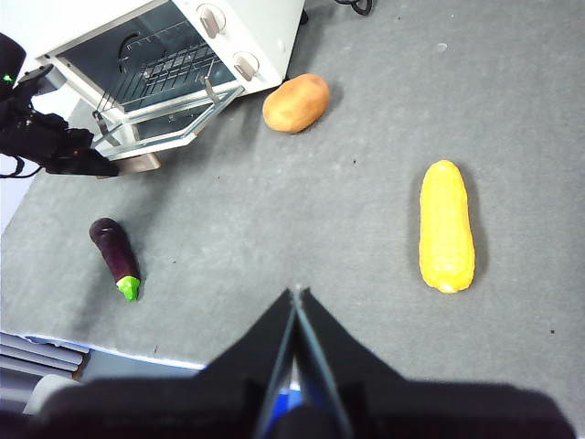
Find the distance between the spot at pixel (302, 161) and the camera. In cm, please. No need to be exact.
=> Around 54 cm.
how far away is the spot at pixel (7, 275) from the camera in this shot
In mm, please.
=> Somewhere near 759 mm.
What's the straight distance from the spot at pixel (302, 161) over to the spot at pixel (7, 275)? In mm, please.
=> My estimate is 610 mm.
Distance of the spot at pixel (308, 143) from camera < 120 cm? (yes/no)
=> yes
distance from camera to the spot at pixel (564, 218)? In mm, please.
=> Its depth is about 354 mm.
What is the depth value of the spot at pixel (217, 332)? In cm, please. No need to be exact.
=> Close to 47 cm.
